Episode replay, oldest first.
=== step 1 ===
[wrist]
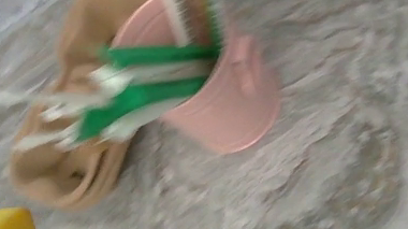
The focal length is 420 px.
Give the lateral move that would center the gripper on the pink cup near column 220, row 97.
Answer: Left by 0.7 cm.
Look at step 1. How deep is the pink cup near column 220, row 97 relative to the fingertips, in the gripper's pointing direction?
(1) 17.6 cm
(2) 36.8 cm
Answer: (1)
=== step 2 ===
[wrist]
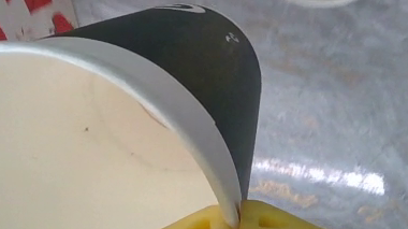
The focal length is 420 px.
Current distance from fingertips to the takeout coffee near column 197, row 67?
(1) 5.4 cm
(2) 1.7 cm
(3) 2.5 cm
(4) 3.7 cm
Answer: (4)
